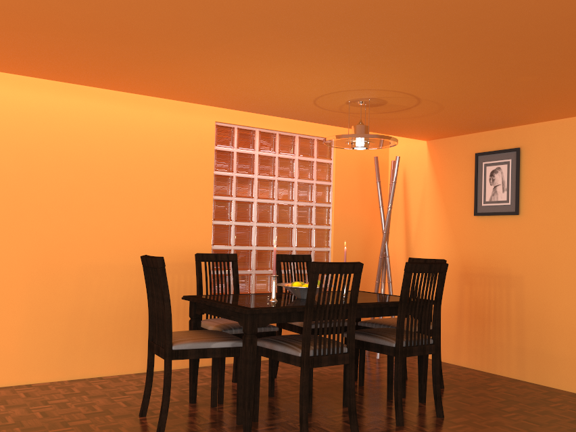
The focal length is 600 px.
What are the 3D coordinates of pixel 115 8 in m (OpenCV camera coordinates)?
(-0.63, -0.75, 2.17)

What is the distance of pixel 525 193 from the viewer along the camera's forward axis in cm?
407

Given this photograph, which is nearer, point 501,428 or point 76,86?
point 501,428

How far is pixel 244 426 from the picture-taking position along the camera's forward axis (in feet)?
8.93

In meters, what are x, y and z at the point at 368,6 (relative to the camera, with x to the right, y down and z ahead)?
(0.28, -0.73, 2.11)

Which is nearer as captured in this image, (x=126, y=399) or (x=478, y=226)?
(x=126, y=399)

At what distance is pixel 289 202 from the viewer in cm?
460

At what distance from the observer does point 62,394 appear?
3287 millimetres

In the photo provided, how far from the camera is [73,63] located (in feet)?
9.42

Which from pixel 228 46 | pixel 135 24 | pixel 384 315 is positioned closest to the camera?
pixel 135 24

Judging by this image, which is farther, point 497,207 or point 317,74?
point 497,207

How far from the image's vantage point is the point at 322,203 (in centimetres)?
476

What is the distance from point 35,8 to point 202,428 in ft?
6.31

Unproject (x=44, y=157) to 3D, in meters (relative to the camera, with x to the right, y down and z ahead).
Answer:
(-1.46, -0.35, 3.57)

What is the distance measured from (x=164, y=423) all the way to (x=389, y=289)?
8.10 feet

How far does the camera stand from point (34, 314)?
11.5ft

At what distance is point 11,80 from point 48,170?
21.9 inches

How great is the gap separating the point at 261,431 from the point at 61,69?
79.4 inches

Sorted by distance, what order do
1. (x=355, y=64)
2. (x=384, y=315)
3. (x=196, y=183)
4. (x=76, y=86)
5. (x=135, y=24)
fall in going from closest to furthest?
(x=135, y=24) → (x=355, y=64) → (x=384, y=315) → (x=76, y=86) → (x=196, y=183)

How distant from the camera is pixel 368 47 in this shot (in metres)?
2.56

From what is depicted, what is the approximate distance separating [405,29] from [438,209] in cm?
255

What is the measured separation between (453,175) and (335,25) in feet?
8.37

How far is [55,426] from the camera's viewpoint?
2726 millimetres
